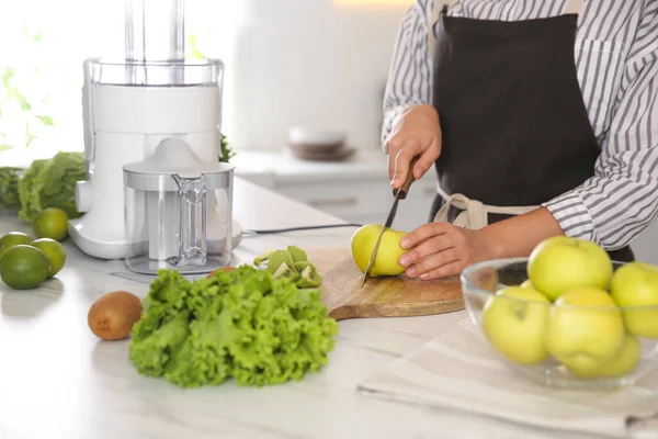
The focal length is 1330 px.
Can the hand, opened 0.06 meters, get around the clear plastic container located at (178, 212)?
no
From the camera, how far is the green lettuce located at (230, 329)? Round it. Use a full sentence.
Looking through the camera, the green lettuce located at (230, 329) is about 1.4 meters away.
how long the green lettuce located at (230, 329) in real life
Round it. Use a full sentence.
In the real world, the longest dimension of the green lettuce located at (230, 329) is about 0.2 meters.
